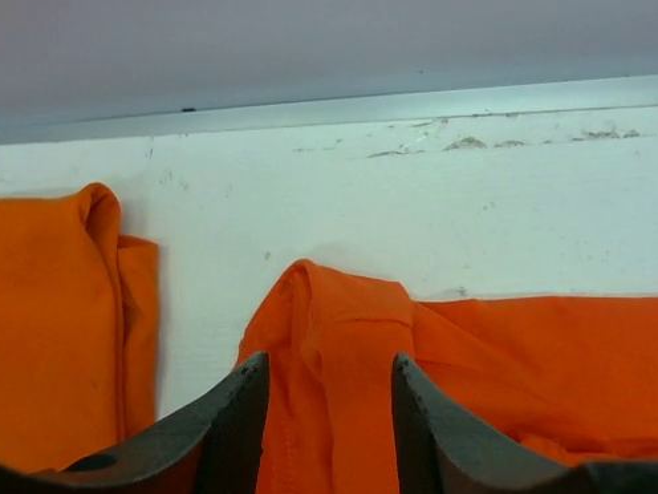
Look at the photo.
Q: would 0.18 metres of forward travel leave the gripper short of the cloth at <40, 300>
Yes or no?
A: No.
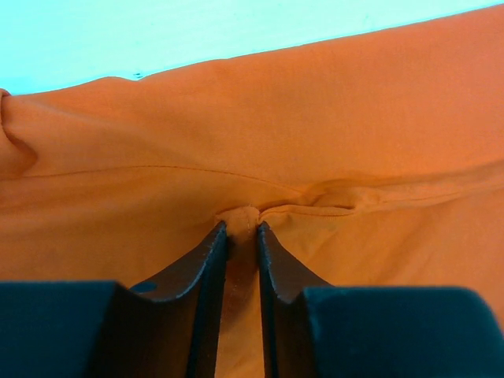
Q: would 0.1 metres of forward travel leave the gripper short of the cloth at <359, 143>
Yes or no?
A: No.
